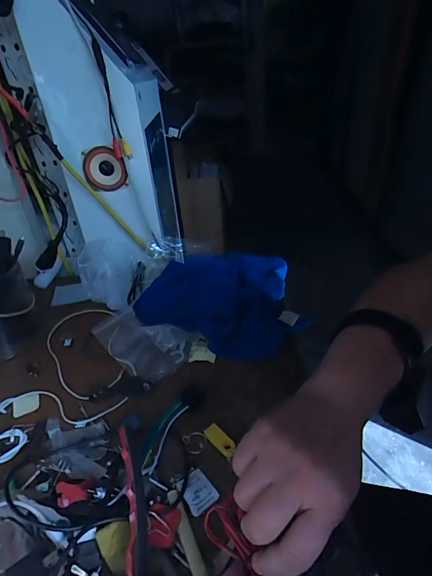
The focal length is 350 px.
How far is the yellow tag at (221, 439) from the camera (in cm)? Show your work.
Edges: (207, 427), (233, 453)
Actual size ≈ 4.0 cm
Size in the image = √((233 - 207)² + (453 - 427)²) = 37 px
Depth = focal length × actual size / size in the image = 350 × 4.0 / 37 = 37.8 cm
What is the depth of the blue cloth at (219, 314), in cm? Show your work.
Edges: (139, 320), (305, 320)
Actual size ≈ 27.2 cm
Size in the image = 305 - 139 = 166 px
Depth = focal length × actual size / size in the image = 350 × 27.2 / 166 = 57.3 cm
